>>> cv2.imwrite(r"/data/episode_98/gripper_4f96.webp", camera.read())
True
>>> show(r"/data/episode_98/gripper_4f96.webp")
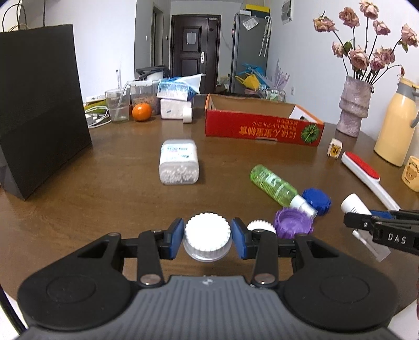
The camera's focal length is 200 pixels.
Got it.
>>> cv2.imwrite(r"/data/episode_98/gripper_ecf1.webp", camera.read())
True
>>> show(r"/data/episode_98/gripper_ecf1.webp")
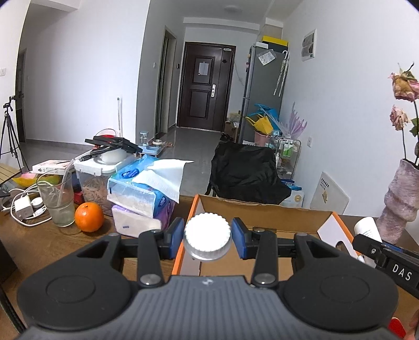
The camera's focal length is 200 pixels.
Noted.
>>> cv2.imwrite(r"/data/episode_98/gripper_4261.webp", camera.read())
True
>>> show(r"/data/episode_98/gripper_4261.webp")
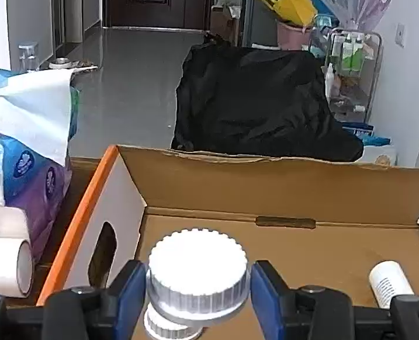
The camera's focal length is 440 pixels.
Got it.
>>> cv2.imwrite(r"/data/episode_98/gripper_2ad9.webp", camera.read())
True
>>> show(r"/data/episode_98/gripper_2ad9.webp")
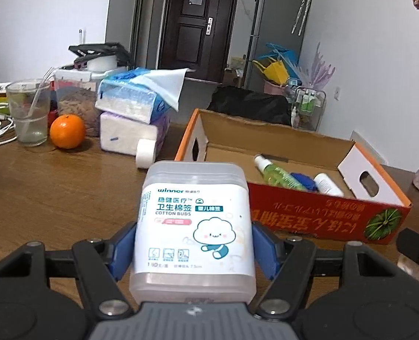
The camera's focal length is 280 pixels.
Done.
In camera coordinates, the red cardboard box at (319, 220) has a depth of 12.7 inches.
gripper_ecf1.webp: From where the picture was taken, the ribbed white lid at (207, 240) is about 5.4 inches away.
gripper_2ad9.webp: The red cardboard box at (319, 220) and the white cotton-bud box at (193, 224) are 9.6 inches apart.
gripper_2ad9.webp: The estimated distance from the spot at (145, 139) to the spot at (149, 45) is 156.4 inches.
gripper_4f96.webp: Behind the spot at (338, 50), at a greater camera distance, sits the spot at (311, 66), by 33.0 inches.
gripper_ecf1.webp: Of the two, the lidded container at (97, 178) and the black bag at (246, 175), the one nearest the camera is the lidded container.
